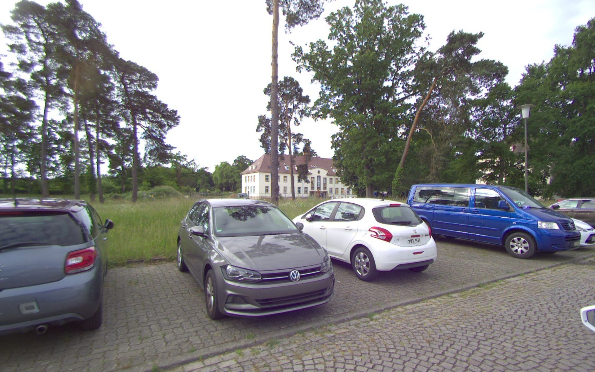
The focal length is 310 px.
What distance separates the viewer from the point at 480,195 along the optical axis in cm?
1010

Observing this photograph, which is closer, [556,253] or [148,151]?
[556,253]

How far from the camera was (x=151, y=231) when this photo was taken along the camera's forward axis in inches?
336

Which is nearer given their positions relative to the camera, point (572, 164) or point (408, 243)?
point (408, 243)

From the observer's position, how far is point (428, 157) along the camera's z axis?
3818 cm

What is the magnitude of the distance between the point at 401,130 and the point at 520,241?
37.7 metres

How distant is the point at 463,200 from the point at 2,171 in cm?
10350

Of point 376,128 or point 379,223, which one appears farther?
point 376,128

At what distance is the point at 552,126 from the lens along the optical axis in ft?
156

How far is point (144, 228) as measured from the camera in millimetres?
8956

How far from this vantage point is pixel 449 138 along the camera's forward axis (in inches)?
1388

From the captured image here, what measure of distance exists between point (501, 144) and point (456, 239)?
34.5 meters

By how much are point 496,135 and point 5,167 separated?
345ft

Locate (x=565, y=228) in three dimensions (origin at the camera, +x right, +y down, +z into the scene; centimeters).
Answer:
(689, 100, 791)

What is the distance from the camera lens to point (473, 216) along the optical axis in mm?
9144

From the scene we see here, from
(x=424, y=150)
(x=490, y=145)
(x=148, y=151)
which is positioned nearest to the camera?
(x=424, y=150)

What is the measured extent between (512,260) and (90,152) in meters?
50.6

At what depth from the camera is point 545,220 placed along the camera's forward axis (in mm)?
7898

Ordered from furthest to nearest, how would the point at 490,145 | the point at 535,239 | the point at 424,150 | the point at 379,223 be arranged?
the point at 490,145 → the point at 424,150 → the point at 535,239 → the point at 379,223

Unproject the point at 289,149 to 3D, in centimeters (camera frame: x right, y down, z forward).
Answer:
(-169, -650, 5298)

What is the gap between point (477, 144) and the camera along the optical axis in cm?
4739

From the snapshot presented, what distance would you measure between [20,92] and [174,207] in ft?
103

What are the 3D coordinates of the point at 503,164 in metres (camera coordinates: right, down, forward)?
(27.93, -3.17, 41.84)
